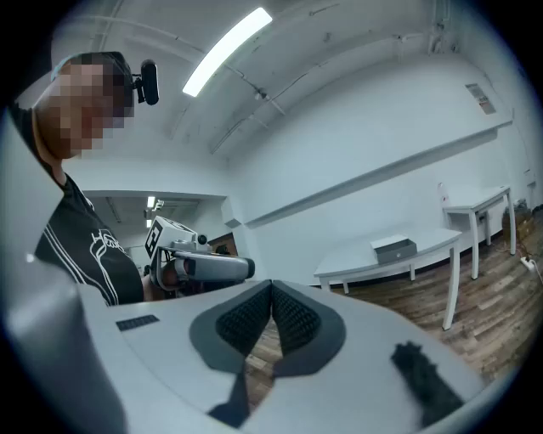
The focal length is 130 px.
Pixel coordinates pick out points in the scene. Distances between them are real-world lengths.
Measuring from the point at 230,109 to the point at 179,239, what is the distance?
8.142 feet

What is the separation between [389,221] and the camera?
1.26 meters

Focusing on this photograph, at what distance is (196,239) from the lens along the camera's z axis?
0.20m

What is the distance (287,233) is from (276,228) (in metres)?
0.23

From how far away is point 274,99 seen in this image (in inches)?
61.86

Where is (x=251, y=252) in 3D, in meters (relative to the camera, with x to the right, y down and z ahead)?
(-0.379, 0.693, 2.425)

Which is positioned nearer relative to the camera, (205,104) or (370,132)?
(370,132)

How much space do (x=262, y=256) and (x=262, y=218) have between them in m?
0.75

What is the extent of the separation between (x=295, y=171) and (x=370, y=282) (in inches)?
75.41

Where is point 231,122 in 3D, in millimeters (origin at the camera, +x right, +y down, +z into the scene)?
(-738, -1735, 1988)

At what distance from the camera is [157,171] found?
158.2cm

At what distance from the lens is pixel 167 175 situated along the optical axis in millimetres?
1699

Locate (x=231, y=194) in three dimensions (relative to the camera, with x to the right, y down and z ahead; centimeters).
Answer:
(-81.9, -45.2, 254.3)

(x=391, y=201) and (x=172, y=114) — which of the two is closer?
(x=391, y=201)

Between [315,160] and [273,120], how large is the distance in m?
1.21

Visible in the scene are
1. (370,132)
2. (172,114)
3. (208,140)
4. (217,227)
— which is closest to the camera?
(370,132)

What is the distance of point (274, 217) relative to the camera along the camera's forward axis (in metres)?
2.24

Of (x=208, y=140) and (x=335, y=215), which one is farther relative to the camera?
(x=208, y=140)

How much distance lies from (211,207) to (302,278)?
285.5 centimetres

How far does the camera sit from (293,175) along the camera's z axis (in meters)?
1.85

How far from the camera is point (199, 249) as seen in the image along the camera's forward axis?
203 millimetres

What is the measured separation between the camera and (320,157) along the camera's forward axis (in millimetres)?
1603

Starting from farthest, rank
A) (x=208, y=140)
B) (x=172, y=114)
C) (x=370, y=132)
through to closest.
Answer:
(x=208, y=140), (x=172, y=114), (x=370, y=132)
